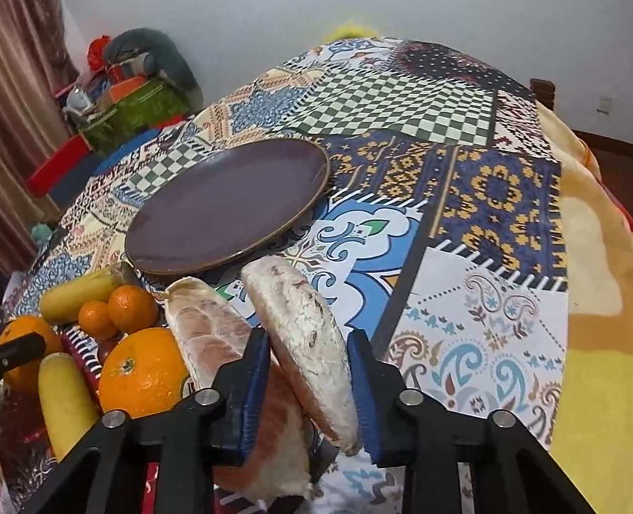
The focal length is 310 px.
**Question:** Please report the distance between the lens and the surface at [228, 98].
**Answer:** 18.0 inches

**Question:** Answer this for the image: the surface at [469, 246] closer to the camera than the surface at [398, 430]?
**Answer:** no

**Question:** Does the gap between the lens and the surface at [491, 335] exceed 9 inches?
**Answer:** no

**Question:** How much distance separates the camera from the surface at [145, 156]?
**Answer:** 16.4 inches

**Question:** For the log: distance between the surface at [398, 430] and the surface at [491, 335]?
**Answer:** 3.8 inches

